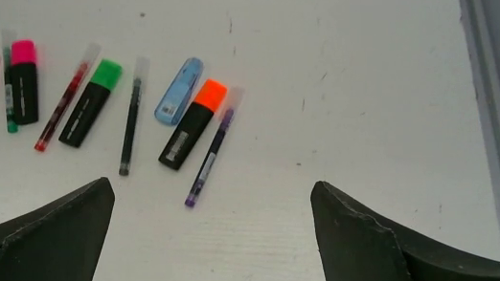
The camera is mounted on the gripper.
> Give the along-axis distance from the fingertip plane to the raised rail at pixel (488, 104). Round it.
0.22 m.
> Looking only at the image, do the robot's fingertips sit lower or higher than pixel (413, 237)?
Higher.
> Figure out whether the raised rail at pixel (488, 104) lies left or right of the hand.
Right.
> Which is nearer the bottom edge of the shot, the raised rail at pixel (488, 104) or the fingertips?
The fingertips.
